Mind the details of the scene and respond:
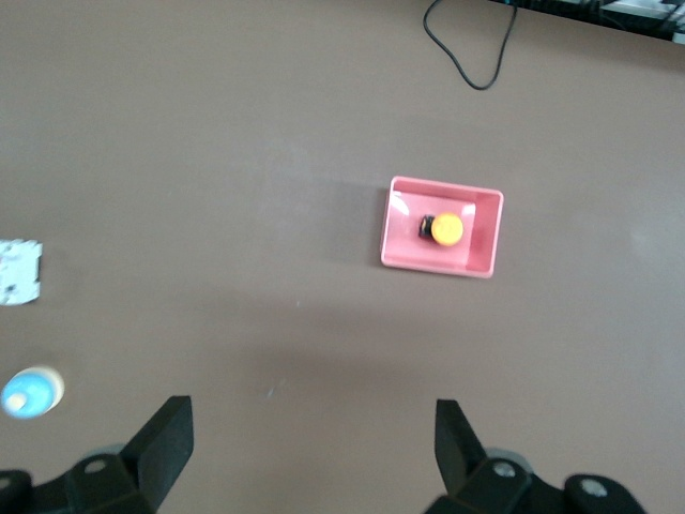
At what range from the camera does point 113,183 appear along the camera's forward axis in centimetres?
55.4

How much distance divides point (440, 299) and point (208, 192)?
0.357m

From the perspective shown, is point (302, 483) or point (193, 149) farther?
point (302, 483)

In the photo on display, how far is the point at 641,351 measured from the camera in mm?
618

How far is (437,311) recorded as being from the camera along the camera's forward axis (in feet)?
1.949

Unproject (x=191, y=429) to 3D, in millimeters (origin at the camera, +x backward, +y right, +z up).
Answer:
(-151, -57, -63)

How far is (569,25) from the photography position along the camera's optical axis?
0.581 m

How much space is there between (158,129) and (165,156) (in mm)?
38

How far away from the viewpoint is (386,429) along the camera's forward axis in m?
0.600

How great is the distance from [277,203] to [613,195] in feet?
1.597

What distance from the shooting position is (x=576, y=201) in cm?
59.7

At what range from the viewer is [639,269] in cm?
61.0

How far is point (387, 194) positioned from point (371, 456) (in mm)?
378

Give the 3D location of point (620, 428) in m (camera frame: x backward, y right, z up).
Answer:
(-0.624, 0.418, -0.259)

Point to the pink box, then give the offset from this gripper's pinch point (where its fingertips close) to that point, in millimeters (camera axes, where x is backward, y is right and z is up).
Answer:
[480, 231], offset (-402, 195, 96)

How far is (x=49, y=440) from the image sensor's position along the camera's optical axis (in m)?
0.570
